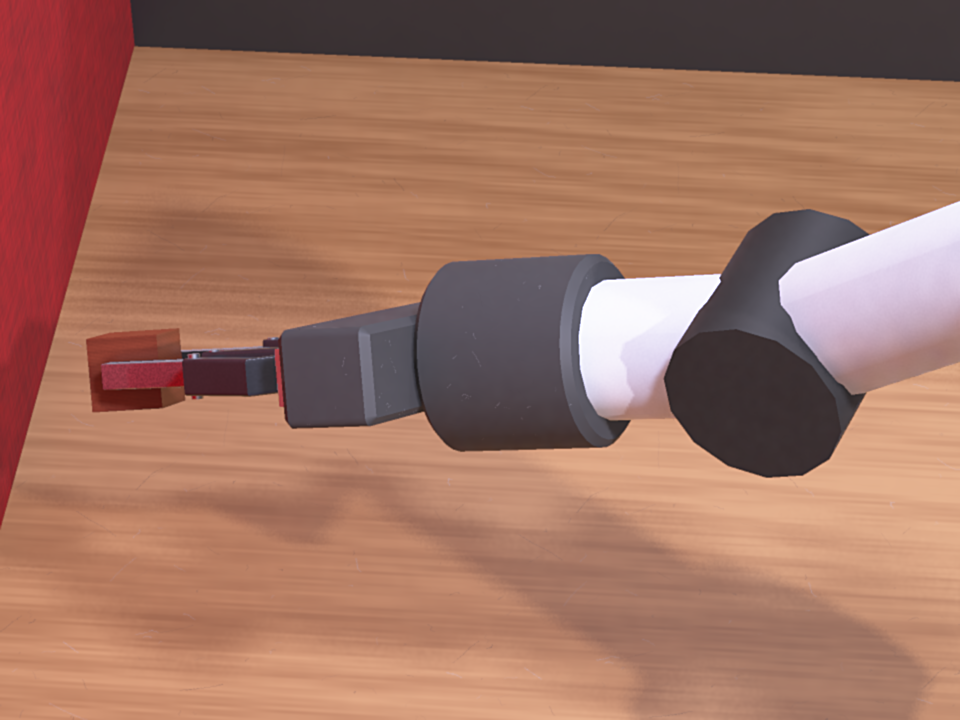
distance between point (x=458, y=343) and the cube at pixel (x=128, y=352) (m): 0.15
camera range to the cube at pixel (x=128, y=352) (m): 1.31
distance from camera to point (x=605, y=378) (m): 1.21
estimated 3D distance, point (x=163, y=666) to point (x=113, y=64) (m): 0.39
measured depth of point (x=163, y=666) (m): 1.42
